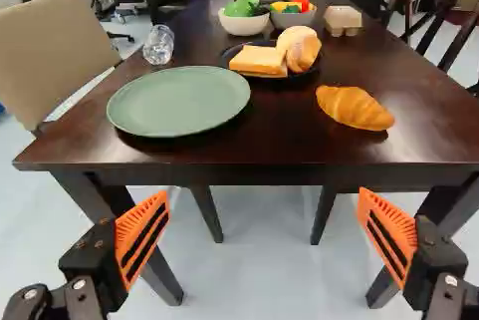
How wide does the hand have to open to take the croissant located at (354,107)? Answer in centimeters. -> A grasp on the croissant located at (354,107) requires a jaw opening of about 6.5 cm.
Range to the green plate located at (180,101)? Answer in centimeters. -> From where the picture was taken, the green plate located at (180,101) is about 44.4 cm away.
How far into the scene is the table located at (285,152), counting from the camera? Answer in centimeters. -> The table located at (285,152) sits 34.5 cm from the camera.
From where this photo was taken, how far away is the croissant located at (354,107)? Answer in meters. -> The camera is separated from the croissant located at (354,107) by 0.375 m.
